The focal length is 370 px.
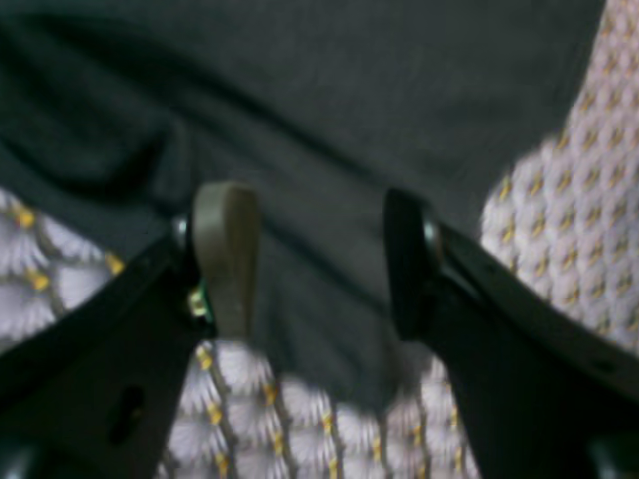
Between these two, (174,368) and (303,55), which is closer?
(174,368)

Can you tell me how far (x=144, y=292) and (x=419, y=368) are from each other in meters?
0.187

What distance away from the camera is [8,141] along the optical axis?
14.0 cm

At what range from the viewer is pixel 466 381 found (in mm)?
78

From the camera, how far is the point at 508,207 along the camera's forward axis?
0.784 feet

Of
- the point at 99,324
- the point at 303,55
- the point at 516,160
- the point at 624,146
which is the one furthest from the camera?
the point at 624,146

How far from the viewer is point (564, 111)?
0.255 meters

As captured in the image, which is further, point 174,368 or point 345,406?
point 345,406

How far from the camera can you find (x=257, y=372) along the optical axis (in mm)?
182

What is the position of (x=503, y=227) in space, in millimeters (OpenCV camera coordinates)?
(120, -8, 238)

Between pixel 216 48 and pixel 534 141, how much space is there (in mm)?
209

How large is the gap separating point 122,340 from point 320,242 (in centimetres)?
12.6

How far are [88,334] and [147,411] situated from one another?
23 millimetres

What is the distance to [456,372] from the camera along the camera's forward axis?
82 mm

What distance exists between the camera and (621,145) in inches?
11.10

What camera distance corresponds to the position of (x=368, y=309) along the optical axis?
195 mm

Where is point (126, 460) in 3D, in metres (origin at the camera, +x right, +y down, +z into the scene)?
(-0.036, 0.041, 0.067)

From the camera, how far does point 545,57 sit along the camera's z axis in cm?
24.6

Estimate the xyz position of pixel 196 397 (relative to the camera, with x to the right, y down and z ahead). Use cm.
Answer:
(-5.8, 7.5, 17.2)

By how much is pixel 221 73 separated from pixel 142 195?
6.6 cm

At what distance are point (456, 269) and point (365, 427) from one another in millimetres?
164

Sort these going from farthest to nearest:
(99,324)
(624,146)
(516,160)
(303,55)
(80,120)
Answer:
(624,146) > (516,160) > (303,55) > (80,120) > (99,324)

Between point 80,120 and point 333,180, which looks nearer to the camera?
point 80,120
